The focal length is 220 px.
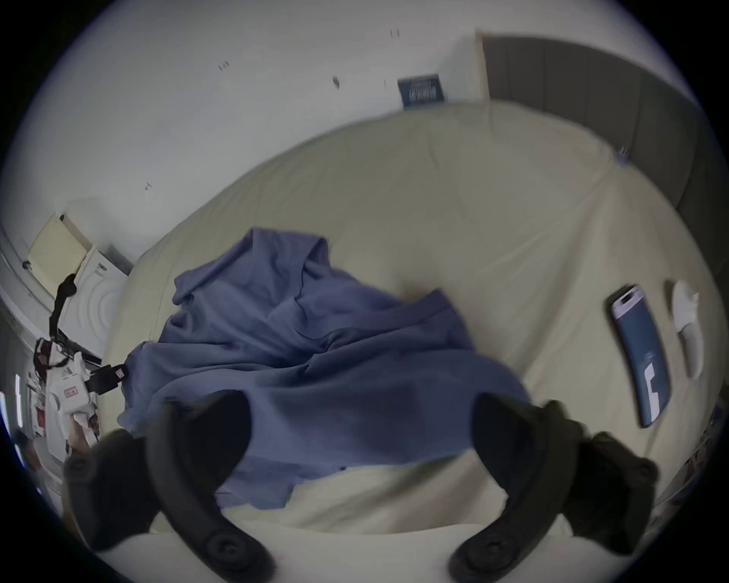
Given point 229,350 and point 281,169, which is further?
point 281,169

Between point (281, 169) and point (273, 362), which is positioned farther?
point (281, 169)

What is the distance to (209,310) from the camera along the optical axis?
25.4 cm

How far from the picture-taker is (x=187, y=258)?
0.443m

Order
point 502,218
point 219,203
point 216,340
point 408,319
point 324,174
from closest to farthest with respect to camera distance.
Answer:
1. point 408,319
2. point 502,218
3. point 216,340
4. point 324,174
5. point 219,203

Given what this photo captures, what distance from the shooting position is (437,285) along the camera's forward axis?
0.623ft

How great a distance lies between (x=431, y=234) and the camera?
0.220m

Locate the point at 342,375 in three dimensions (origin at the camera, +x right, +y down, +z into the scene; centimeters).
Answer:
(-1.7, 6.5, 15.9)

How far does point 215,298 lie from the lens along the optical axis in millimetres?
264

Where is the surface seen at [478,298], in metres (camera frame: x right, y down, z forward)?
(0.099, 0.006, 0.171)

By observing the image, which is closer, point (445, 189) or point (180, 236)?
point (445, 189)

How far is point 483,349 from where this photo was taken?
149mm

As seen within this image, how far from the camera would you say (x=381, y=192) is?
11.37 inches

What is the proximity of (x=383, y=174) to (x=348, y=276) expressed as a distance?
0.653 feet

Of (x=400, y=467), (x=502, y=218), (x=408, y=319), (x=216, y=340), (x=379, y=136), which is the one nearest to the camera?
(x=400, y=467)

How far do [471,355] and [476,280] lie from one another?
0.071 metres

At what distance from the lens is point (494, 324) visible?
0.512ft

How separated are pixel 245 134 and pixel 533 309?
977 mm

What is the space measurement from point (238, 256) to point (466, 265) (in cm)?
31.8

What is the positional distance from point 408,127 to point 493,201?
1.149ft

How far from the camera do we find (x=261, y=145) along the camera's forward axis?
657 millimetres

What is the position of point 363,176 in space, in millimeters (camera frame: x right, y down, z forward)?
(-3, -194, 330)

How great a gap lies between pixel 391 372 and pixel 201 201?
1.070 metres
